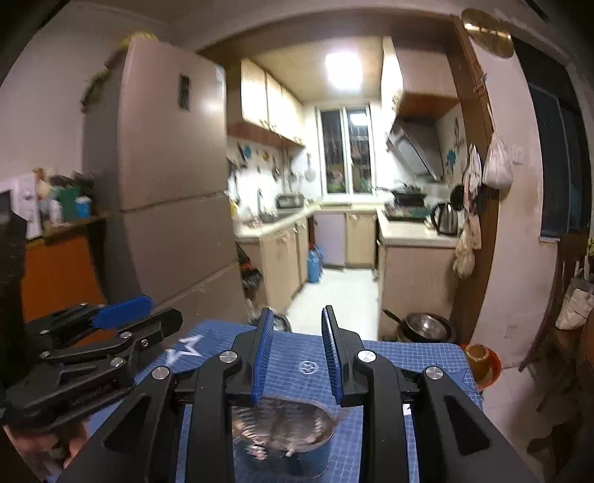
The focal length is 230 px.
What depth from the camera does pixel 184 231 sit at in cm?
81.4

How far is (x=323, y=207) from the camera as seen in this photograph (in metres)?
2.872

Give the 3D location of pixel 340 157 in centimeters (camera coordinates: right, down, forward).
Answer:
(64.2, -138.0, 306.0)

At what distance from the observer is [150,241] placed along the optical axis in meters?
0.672

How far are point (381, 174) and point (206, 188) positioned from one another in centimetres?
264.6

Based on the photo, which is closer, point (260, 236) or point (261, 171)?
point (260, 236)

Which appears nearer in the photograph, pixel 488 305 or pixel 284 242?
pixel 488 305

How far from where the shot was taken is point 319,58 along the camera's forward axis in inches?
60.40

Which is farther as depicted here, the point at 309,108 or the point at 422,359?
the point at 309,108

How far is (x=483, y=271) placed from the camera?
87.8 centimetres

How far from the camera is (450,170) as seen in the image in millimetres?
1334

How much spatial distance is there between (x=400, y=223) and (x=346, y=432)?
1.622 m

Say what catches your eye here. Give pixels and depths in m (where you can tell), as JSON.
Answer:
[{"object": "metal pot", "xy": [423, 327], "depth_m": 1.206}, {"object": "tall fridge", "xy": [163, 178], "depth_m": 0.693}, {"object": "chair", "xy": [552, 308]}, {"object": "orange bowl", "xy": [479, 364]}]

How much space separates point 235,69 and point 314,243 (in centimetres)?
219.0

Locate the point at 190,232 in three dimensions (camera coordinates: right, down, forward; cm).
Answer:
(-42.0, -8.3, 84.4)

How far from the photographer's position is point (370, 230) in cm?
261.1

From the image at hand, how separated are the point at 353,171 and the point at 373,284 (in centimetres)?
165.8

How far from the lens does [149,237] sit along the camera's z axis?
0.666 metres
